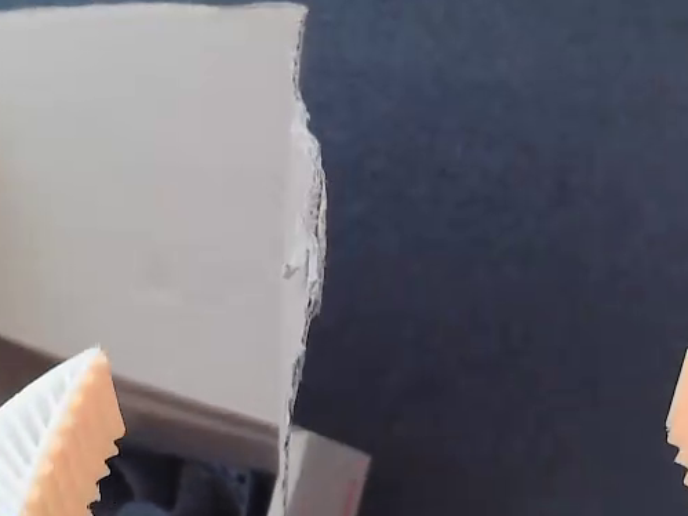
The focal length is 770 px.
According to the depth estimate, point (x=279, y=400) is 23.0 centimetres from the camera.
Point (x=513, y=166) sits 34.1 centimetres from the camera.
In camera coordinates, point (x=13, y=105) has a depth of 25.2 centimetres.
